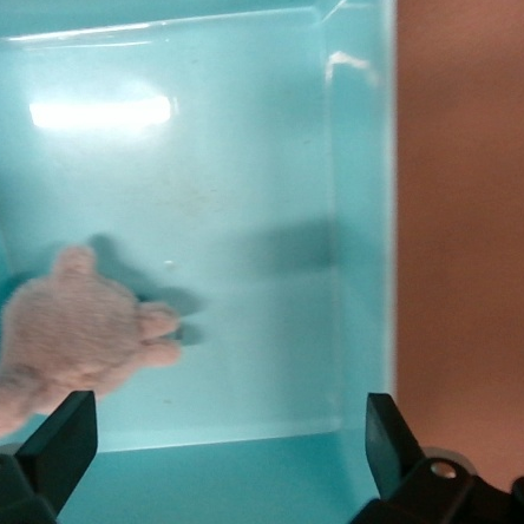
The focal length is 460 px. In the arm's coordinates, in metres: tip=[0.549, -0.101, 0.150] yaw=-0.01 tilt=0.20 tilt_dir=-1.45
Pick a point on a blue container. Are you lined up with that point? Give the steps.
Blue container: at (234, 217)
Where the gripper would land: (238, 273)
Offset right in the image ≈ -0.002 m
Offset up in the image ≈ 0.039 m
Image right, in the arm's axes = (cos(yaw), sin(yaw)) = (cos(-0.01), sin(-0.01)) = (1.000, -0.010)
Image up, in the arm's axes = (-sin(yaw), cos(yaw)) = (0.010, 1.000)
Move = offset right × image right + offset up × image up = -0.002 × (1.000, -0.010) + 0.039 × (0.010, 1.000) = (-0.002, 0.039) m
Goal = tip + move = (0.549, -0.101) + (-0.002, 0.039) = (0.547, -0.062) m
Distance to move = √((-0.002)² + 0.039²) = 0.039 m
Lined up (within 0.02 m)? 0.039 ≥ 0.02, so no
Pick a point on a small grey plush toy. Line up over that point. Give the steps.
Small grey plush toy: at (66, 340)
Where the gripper would land: (238, 273)
Offset right in the image ≈ -0.094 m
Offset up in the image ≈ -0.014 m
Image right, in the arm's axes = (cos(yaw), sin(yaw)) = (cos(-0.01), sin(-0.01)) = (1.000, -0.010)
Image up, in the arm's axes = (-sin(yaw), cos(yaw)) = (0.010, 1.000)
Move = offset right × image right + offset up × image up = -0.094 × (1.000, -0.010) + (-0.014) × (0.010, 1.000) = (-0.094, -0.013) m
Goal = tip + move = (0.549, -0.101) + (-0.094, -0.013) = (0.455, -0.114) m
Distance to move = √((-0.094)² + (-0.013)²) = 0.095 m
Lined up already (within 0.02 m)? 0.095 ≥ 0.02, so no
